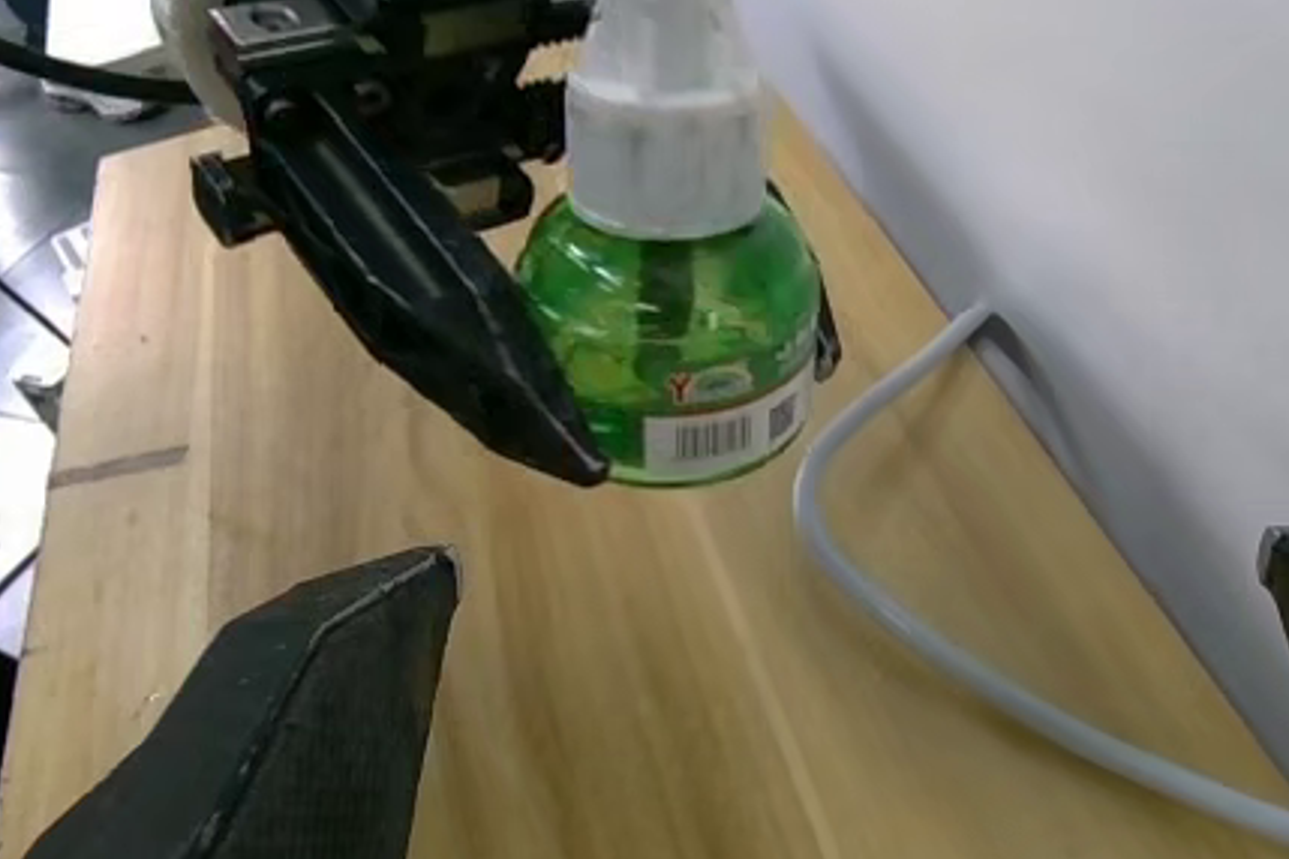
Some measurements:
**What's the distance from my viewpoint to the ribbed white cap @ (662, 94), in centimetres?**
14.6 centimetres

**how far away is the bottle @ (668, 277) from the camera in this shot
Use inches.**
6.1 inches

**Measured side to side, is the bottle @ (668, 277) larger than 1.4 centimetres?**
yes

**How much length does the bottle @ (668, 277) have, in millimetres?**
64 millimetres

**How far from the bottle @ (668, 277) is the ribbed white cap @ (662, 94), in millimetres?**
24 millimetres

